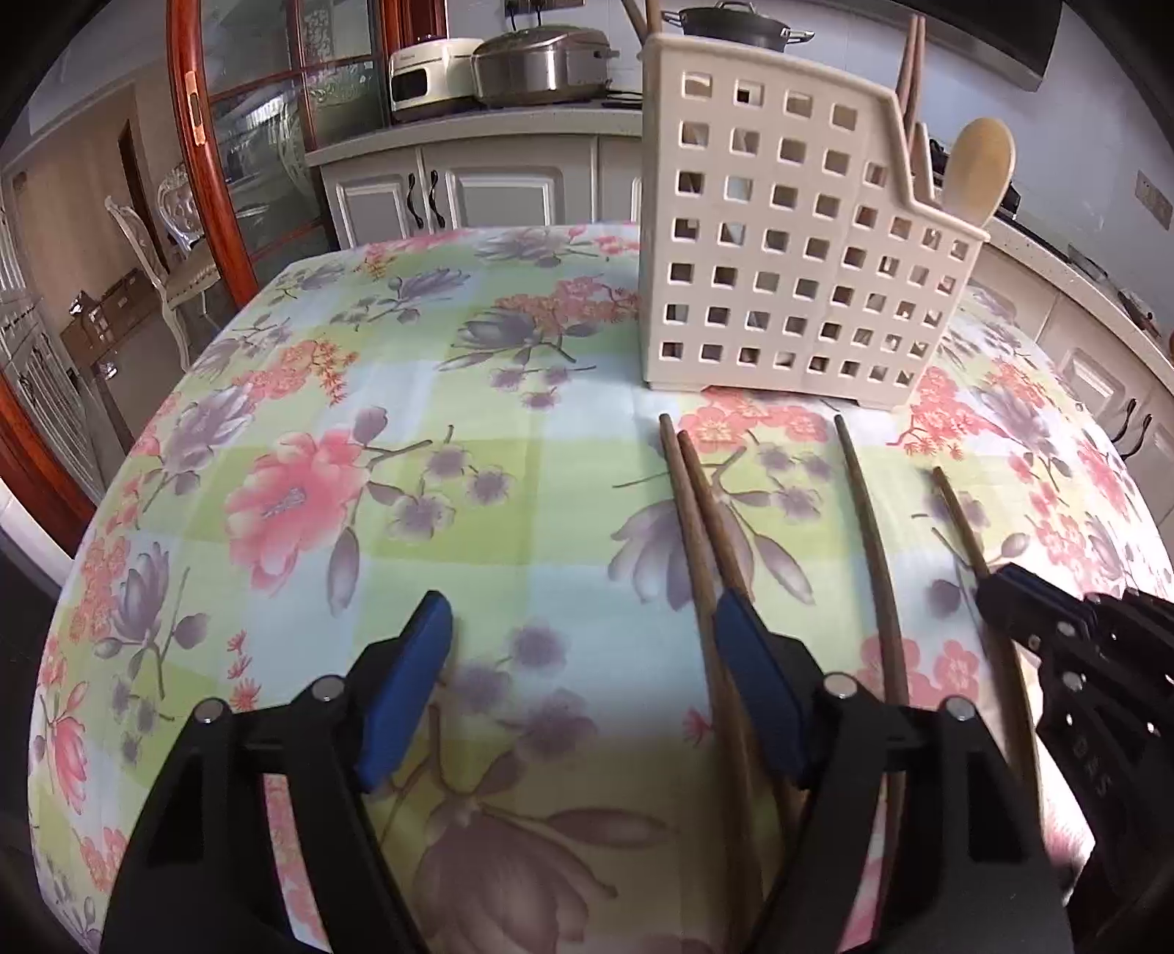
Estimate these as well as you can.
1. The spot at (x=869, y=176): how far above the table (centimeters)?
11 cm.
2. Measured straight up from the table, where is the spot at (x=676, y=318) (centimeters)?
4 cm.
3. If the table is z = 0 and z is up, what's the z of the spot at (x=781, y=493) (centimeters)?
0 cm.
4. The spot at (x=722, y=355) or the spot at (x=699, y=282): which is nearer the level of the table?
The spot at (x=722, y=355).
